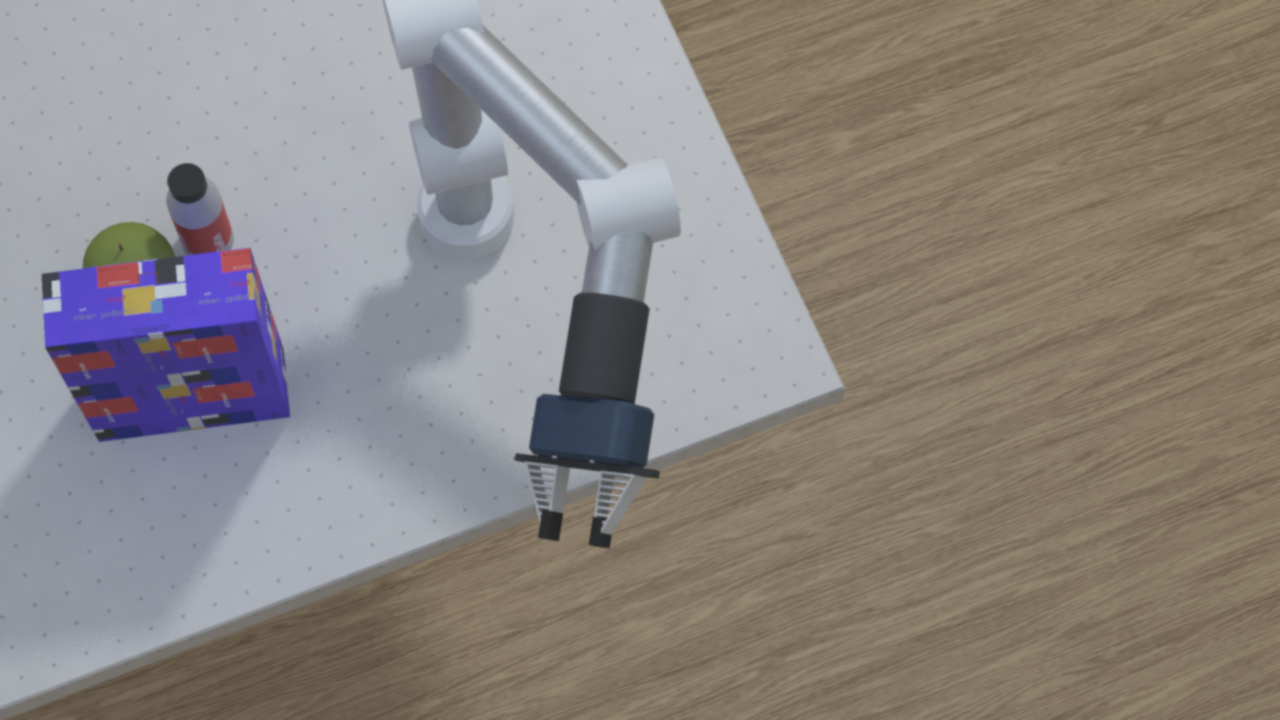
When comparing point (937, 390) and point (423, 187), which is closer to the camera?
point (423, 187)

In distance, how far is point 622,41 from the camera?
2027 millimetres

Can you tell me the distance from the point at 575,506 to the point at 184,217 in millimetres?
1081

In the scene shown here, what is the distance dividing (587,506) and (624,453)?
47.15 inches

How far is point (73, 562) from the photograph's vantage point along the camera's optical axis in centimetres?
183.6

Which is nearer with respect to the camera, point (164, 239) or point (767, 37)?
point (164, 239)

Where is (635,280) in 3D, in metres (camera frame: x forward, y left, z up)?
(1.703, 0.003, 0.059)

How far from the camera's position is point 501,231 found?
1923 millimetres

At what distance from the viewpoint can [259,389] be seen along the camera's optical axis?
71.77 inches

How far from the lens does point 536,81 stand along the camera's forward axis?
1726 mm

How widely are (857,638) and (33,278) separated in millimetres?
1232

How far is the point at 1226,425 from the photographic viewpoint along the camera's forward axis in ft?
9.568

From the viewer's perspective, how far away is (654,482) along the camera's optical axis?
2.876m

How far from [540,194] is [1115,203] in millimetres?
1282

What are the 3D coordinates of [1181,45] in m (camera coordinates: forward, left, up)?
(3.128, -0.732, 0.425)

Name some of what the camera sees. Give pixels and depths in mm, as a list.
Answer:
- box (166, 344): 1719 mm

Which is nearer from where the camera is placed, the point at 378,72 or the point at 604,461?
the point at 604,461

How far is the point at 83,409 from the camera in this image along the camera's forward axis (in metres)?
1.808
